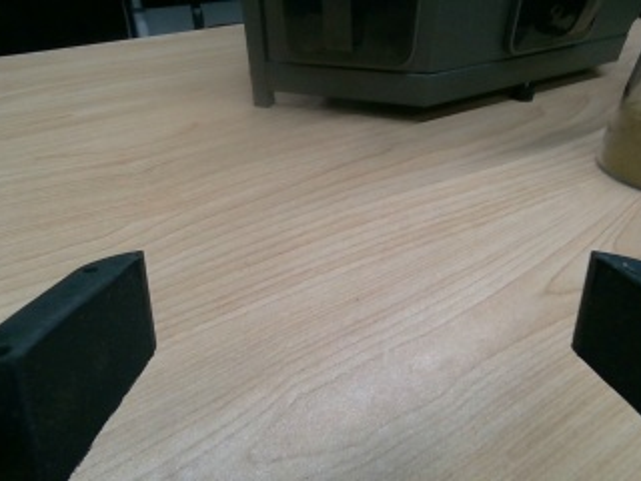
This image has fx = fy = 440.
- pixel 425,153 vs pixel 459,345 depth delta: 9.0 cm
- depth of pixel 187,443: 11.6 cm
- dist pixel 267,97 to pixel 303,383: 19.5 cm
